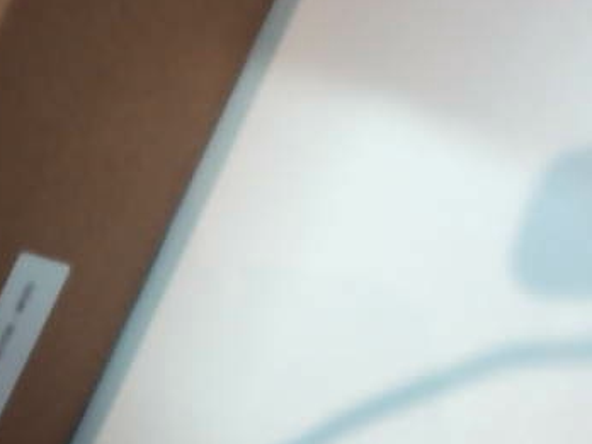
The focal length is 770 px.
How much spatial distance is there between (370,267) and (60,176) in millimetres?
58

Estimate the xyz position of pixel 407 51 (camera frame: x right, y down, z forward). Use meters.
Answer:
(0.022, -0.033, 0.153)

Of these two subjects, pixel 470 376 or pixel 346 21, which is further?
pixel 346 21

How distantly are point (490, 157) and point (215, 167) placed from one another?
0.187 ft

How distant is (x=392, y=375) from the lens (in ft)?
0.455

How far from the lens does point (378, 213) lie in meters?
0.147

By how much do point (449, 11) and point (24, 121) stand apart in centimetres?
8.1

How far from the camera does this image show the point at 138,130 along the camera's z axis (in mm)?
145

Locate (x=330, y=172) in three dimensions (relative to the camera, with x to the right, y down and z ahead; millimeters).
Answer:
(7, -10, 153)

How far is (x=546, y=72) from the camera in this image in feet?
0.463

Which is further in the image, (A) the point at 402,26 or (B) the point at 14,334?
(A) the point at 402,26

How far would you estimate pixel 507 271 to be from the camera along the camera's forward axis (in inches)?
5.33

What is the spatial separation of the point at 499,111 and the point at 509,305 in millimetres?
36

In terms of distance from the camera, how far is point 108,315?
0.156 meters

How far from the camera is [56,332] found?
0.473 feet

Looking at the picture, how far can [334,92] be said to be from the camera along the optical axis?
157 millimetres

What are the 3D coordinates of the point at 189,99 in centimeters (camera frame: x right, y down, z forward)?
(-2.1, -2.4, 15.5)

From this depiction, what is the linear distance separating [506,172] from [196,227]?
6.3 cm

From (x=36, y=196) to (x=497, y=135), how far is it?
3.20 inches

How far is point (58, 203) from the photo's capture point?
0.133 metres
